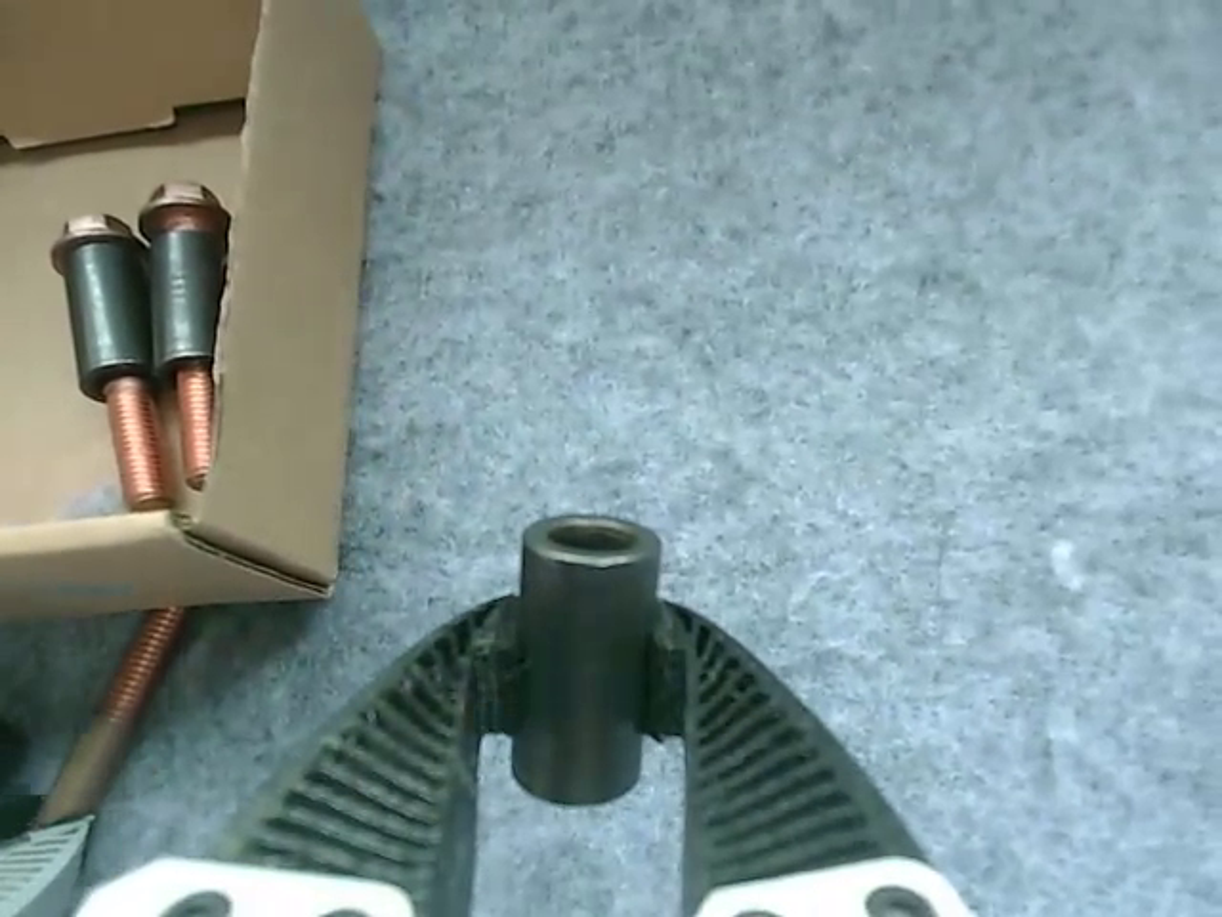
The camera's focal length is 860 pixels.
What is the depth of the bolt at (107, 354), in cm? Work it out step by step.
True size ≈ 6.4 cm
Edge pixels: (94, 217), (120, 481)
Size in the image = √((120 − 94)² + (481 − 217)²) = 265 px
Distance from the camera = focal length × true size / size in the image = 860 × 6.4 / 265 = 20.8 cm
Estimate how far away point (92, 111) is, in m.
0.226
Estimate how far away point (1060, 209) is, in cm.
18.3
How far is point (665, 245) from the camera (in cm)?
19.8
